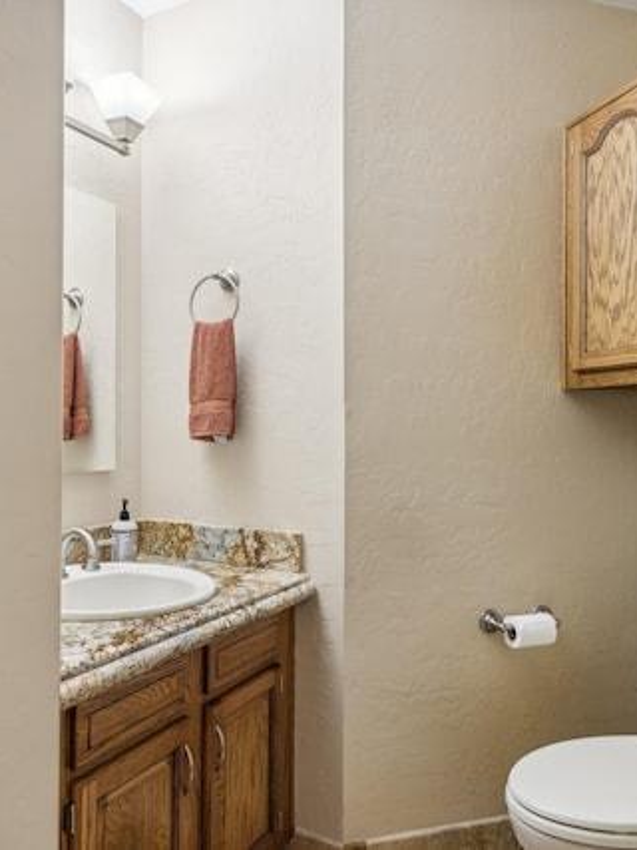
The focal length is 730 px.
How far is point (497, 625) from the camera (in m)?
2.002
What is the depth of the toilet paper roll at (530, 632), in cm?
193.3
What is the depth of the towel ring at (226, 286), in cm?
204.1
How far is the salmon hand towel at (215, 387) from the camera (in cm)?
196.9
